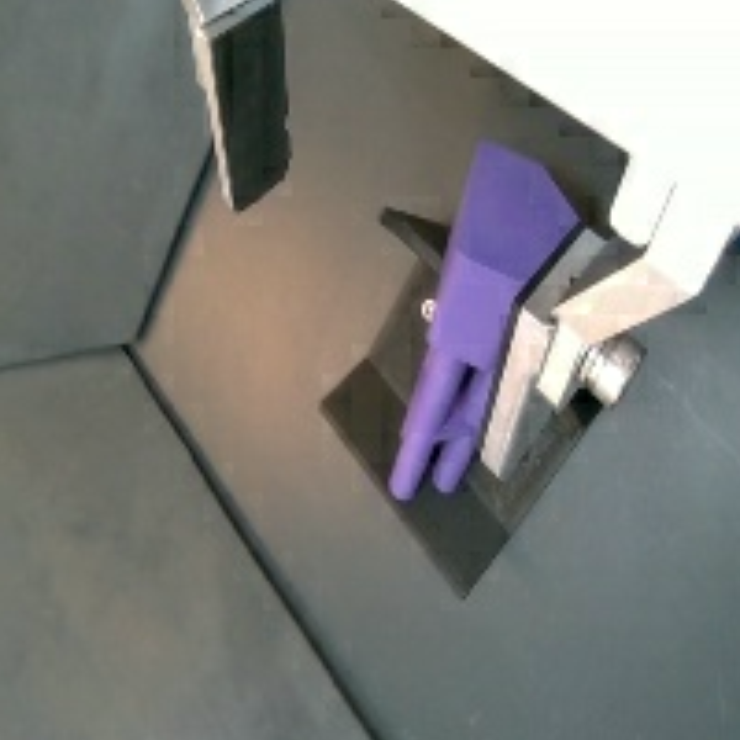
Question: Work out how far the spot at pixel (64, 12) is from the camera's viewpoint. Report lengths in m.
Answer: around 0.371 m

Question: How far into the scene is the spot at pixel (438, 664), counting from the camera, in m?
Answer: around 0.364 m

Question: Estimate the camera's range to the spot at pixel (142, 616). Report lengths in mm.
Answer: around 400 mm

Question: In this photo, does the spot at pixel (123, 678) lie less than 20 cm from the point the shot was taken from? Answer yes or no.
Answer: no

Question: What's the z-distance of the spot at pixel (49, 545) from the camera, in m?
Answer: around 0.414 m

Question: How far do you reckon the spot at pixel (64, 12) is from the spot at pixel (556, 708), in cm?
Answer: around 44.6 cm

